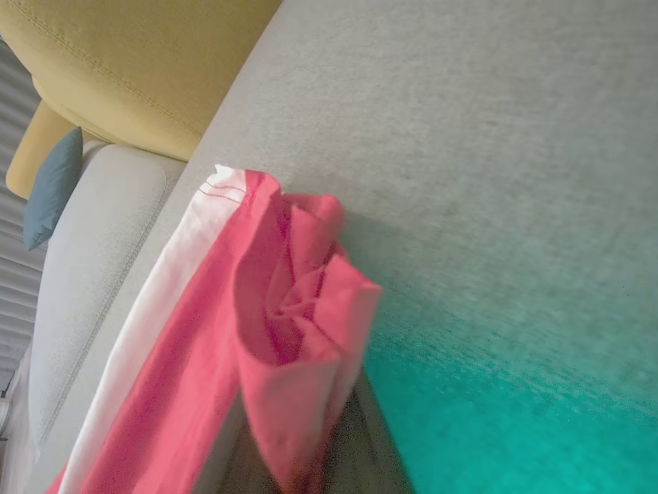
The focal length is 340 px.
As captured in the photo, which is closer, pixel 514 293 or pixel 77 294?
pixel 514 293

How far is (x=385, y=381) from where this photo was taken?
0.331 ft

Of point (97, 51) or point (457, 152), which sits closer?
point (457, 152)

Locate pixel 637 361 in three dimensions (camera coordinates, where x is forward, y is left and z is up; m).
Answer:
(0.071, -0.064, -0.024)

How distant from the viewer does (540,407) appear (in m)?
0.08

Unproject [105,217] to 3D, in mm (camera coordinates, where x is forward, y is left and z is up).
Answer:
(598, 415, 56)

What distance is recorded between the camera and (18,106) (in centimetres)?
260.1

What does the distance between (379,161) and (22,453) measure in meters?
2.73

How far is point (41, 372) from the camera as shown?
51.6 centimetres

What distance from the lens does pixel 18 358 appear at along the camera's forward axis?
2962mm

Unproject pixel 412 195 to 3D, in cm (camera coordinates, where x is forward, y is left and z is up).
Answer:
(12.3, -2.9, 1.8)

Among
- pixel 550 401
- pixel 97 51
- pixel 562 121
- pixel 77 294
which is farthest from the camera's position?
pixel 77 294

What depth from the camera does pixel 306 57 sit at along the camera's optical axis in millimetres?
227

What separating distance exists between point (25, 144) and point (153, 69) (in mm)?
2570

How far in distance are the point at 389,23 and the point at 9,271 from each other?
395.1 cm

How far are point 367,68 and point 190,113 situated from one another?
357 millimetres

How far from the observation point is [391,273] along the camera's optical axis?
114 millimetres

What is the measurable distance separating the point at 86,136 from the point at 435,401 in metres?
1.89

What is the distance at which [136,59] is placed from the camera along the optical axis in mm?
393

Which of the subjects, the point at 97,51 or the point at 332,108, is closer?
the point at 332,108

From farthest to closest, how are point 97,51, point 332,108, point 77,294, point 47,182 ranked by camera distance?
point 47,182, point 77,294, point 97,51, point 332,108

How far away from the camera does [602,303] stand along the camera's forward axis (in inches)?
3.11

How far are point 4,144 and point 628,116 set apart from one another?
12.563 ft
